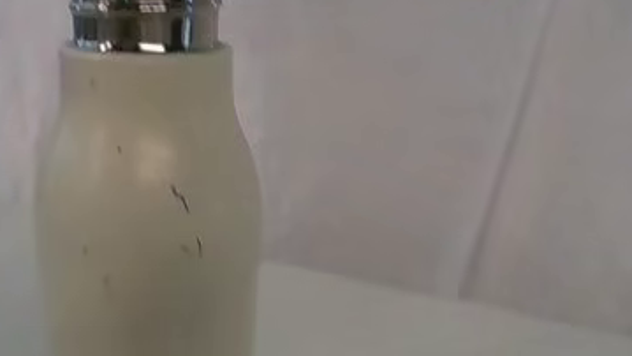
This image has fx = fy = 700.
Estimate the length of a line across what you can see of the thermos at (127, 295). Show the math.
Actual size: about 6.1 cm
Edges: (44, 295), (254, 295)
Size in the image = 254 - 44 = 210 px
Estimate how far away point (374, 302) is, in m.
0.505
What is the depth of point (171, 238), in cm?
18.1
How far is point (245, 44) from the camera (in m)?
0.567
